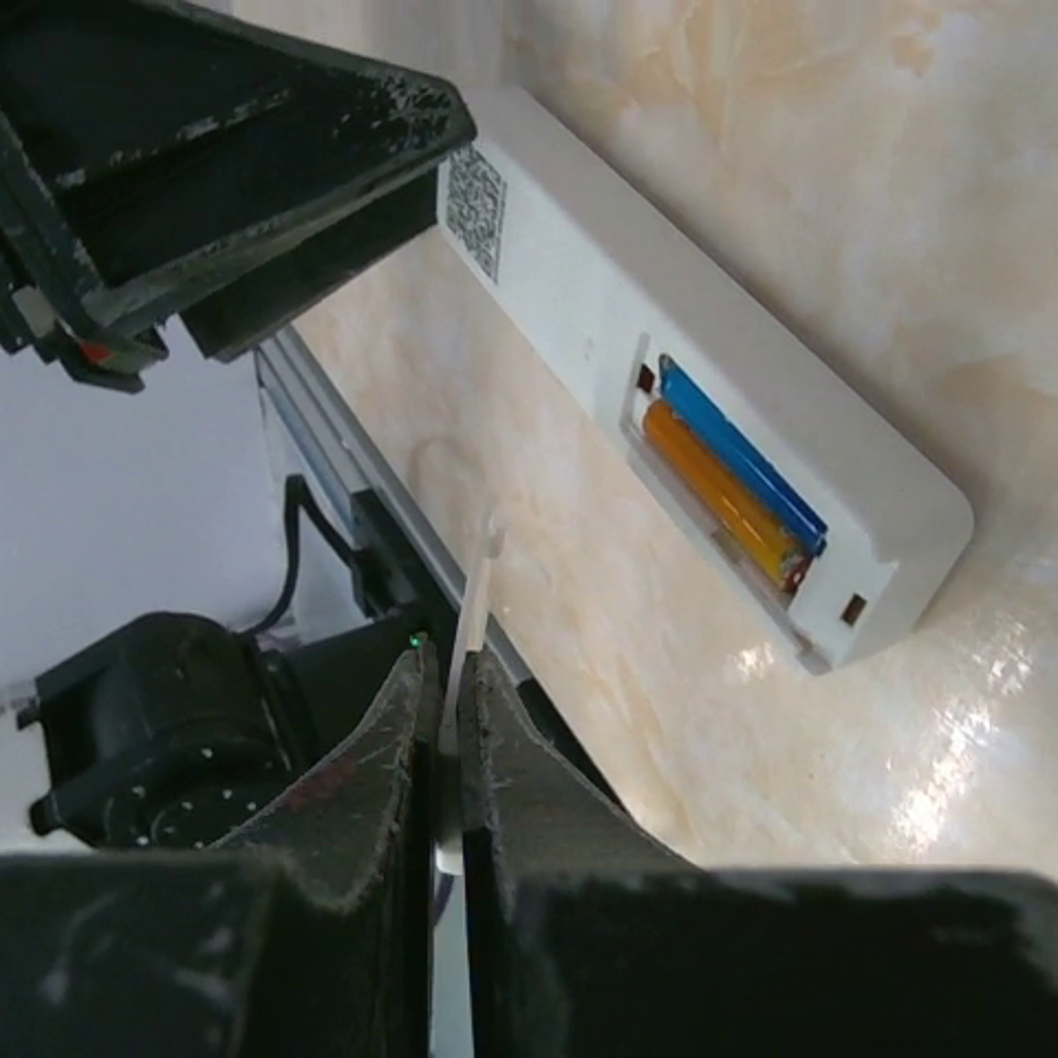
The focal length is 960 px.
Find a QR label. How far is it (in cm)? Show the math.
Location: (477, 188)
Edges: (469, 256), (480, 153)
Apparent size = √((480 - 469)² + (256 - 153)²) = 104 px
Physical size ≈ 2.3 cm
Distance from the camera = focal length × physical size / apparent size = 960 × 2.3 / 104 = 21.2 cm
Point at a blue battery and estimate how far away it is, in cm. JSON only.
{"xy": [710, 428], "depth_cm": 16.1}
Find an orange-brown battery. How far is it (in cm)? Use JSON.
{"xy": [750, 523], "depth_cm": 15.8}
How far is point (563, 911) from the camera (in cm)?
3.4
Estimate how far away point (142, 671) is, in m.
0.34
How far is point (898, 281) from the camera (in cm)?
14.0
